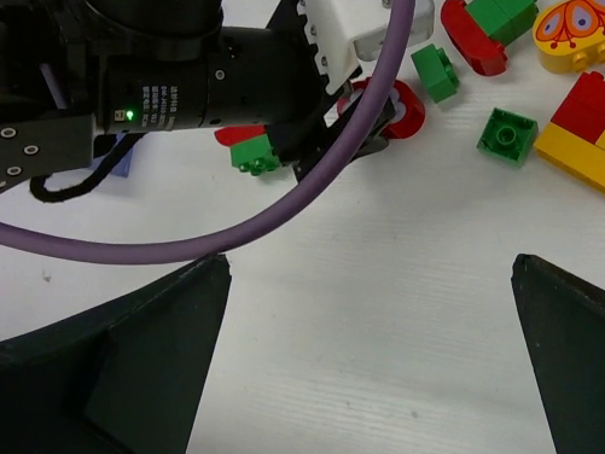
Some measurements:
Prompt: Which is horizontally closer to the right edge of the image, the small green brick seen at (510, 133) or the yellow brick seen at (604, 172)?
A: the yellow brick
B: the small green brick
Response: A

Prompt: After swapping the positions of the yellow brick seen at (604, 172) and the small green brick seen at (510, 133) in an editor, which side of the small green brick seen at (510, 133) is the yellow brick seen at (604, 172) on, left or right?
A: left
B: right
Response: A

